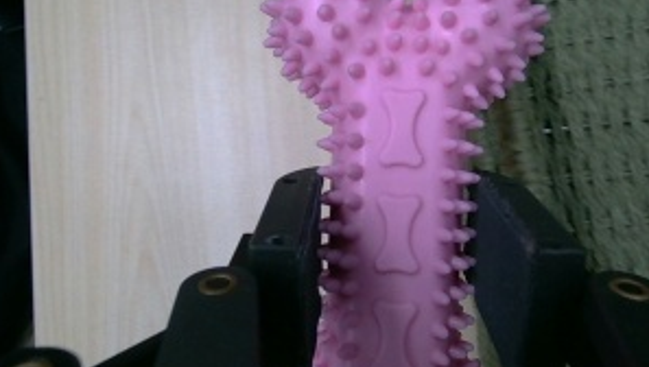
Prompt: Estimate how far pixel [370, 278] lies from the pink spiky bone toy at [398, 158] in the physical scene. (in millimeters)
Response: 20

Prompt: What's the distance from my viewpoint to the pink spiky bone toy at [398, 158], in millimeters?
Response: 73

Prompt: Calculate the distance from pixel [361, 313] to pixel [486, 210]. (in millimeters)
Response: 29

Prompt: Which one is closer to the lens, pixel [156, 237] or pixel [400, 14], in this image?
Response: pixel [400, 14]

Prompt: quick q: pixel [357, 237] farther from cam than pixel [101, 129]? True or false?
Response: false

